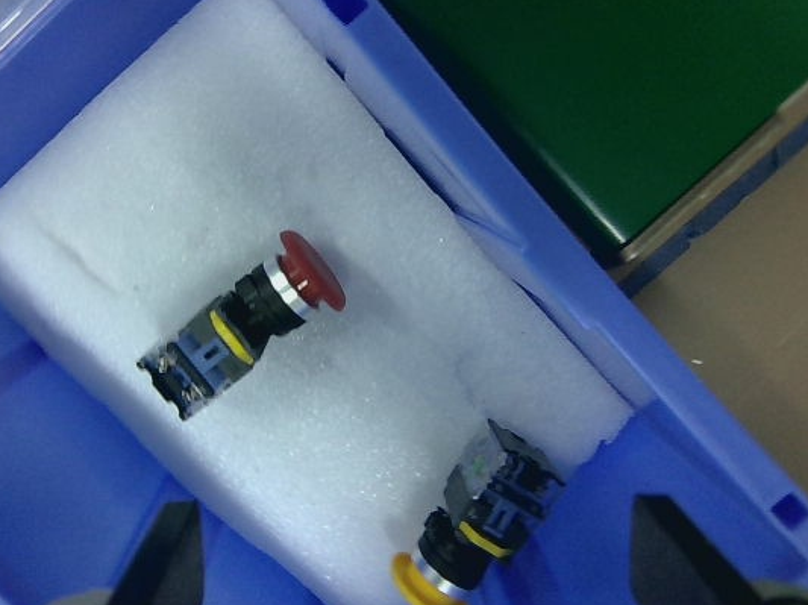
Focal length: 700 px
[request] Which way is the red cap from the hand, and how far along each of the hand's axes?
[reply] About 0.031 m left, 0.044 m up and 0.109 m forward.
